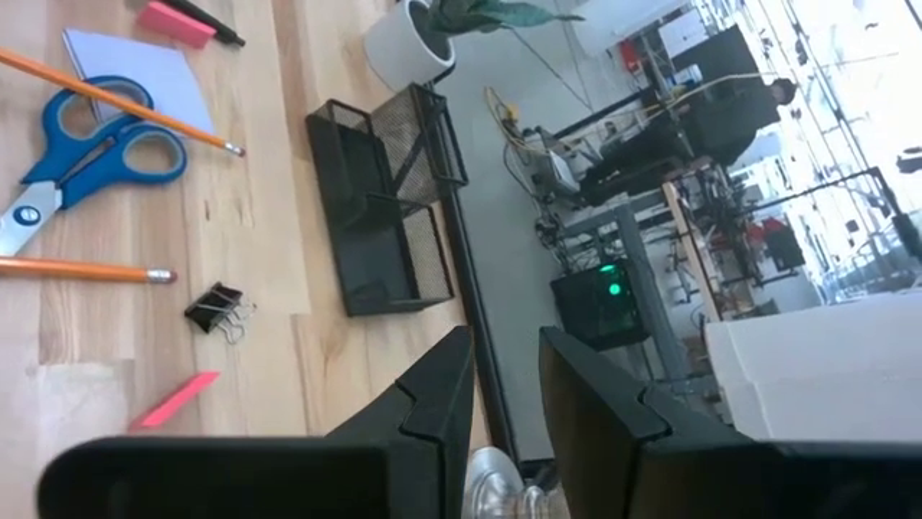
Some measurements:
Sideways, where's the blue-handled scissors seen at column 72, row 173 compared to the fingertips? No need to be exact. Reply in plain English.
For the blue-handled scissors seen at column 72, row 173: 0.24 m left.
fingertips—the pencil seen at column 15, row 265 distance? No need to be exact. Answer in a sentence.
That's about 0.28 m.
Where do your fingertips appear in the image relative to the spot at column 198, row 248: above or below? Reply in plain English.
In the image, the fingertips are below the spot at column 198, row 248.
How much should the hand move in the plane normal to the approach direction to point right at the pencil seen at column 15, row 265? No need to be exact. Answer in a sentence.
The sideways and vertical offset from the gripper's axis to the pencil seen at column 15, row 265 is 0.24 m left and 0.03 m down.
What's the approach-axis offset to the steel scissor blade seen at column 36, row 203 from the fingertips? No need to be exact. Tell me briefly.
Roughly 0.15 m ahead of the tips.
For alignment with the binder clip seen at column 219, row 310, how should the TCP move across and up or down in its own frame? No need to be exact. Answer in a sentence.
Aligning the claw with the binder clip seen at column 219, row 310 in the gripper frame takes 0.18 m left and 0.09 m down.
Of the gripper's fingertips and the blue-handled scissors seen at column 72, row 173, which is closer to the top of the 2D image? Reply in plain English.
The blue-handled scissors seen at column 72, row 173 is closer to the top edge than the gripper's fingertips.
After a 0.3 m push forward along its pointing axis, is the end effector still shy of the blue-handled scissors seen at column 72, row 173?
nope
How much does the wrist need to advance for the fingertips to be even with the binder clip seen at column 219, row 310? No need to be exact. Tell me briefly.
About 0.19 m, forward only.
